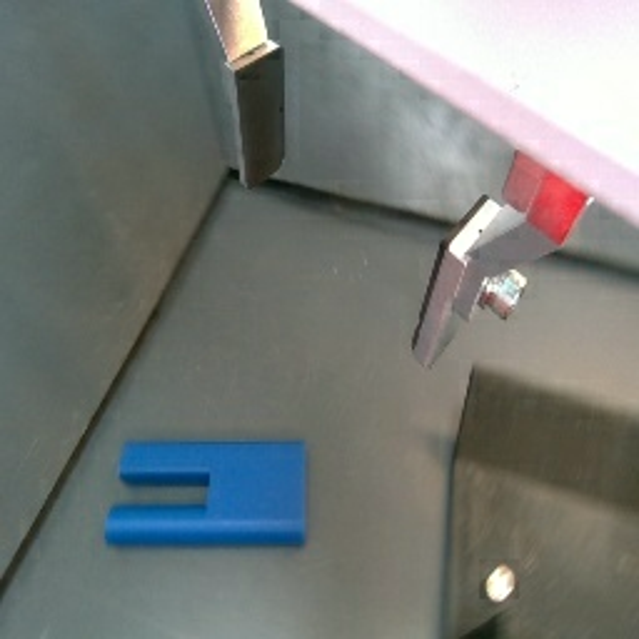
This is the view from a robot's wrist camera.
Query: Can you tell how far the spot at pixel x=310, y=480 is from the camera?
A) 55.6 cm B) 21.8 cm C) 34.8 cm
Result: B)
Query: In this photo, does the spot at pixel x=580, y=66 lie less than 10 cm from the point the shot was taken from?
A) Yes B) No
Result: A)
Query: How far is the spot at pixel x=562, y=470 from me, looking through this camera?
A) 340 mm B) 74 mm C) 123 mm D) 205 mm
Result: D)
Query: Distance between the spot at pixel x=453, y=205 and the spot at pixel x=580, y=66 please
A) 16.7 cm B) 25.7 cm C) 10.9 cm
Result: B)
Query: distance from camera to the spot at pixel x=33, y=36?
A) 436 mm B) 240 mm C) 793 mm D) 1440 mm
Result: B)
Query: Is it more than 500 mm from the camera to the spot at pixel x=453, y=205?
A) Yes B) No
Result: B)
